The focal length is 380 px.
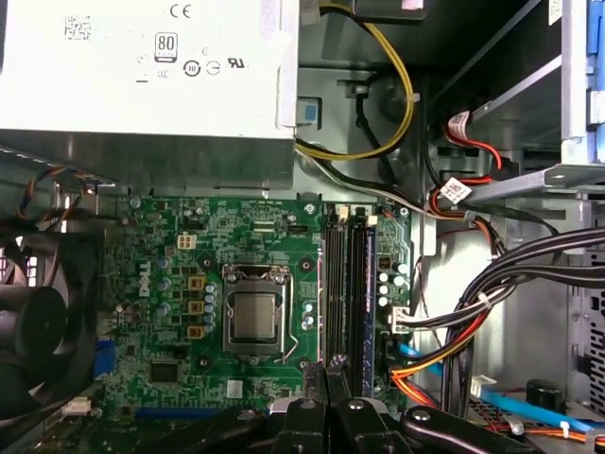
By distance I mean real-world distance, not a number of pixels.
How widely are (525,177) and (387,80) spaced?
6.61 inches

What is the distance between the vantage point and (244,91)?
14.5cm

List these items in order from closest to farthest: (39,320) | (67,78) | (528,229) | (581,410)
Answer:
(67,78) → (39,320) → (528,229) → (581,410)

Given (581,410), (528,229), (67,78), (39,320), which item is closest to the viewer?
(67,78)

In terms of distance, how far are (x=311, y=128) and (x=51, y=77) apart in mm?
191

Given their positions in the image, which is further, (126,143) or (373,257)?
(373,257)

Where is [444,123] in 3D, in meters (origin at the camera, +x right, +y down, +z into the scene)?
(0.097, -0.073, 0.251)

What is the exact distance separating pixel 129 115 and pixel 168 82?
0.020 metres

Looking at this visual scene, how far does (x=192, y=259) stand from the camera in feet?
0.930

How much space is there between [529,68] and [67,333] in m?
0.282

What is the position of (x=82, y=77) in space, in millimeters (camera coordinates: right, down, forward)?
(-84, -60, 143)

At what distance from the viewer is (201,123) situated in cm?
14.5

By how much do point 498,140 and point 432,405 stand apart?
19.1cm

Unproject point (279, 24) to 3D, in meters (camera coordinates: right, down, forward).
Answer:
(-0.009, -0.082, 0.147)

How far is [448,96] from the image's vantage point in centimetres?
26.8

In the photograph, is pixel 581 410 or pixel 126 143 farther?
pixel 581 410

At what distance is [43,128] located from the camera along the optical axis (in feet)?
0.468

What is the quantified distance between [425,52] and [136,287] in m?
0.274

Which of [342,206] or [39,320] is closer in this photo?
[39,320]

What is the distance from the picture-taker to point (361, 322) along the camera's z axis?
27.8 centimetres

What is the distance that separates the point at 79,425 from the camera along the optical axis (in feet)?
0.830

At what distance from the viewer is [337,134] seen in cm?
30.0

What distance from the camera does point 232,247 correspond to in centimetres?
28.5
